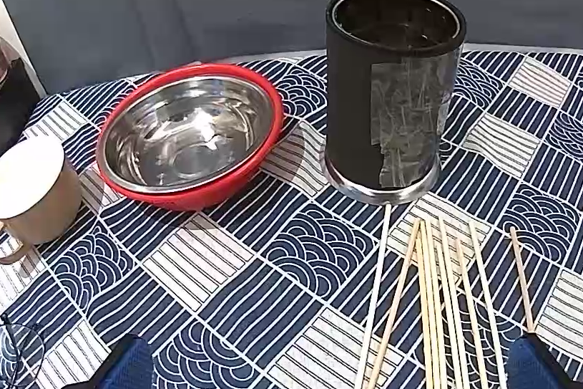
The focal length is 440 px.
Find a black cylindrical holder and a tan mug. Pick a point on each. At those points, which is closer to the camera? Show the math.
Black cylindrical holder: pixel (383, 56), depth ≈ 28.3 cm
Tan mug: pixel (33, 195), depth ≈ 33.1 cm
Comparison: 28.3 < 33.1
Closer: black cylindrical holder
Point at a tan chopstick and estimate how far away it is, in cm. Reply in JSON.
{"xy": [414, 234], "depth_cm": 38.0}
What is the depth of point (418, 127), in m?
0.336
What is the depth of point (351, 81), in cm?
31.1
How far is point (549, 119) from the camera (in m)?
0.477
